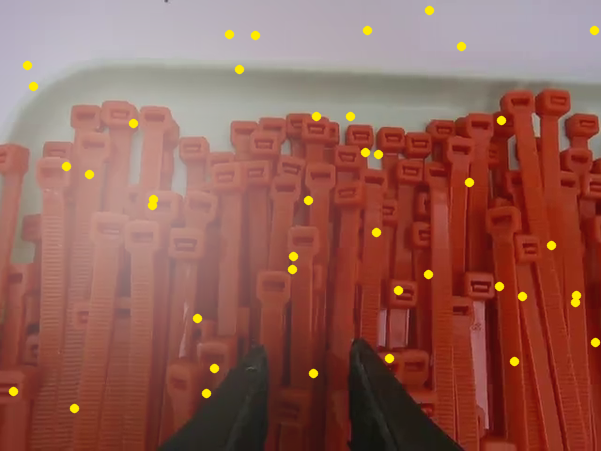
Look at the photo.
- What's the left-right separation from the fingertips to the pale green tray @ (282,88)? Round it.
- Around 1 centimeter left.
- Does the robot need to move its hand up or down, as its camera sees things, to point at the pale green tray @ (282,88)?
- Up, in the camera frame.
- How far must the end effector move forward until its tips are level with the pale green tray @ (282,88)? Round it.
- It's 7 centimeters.
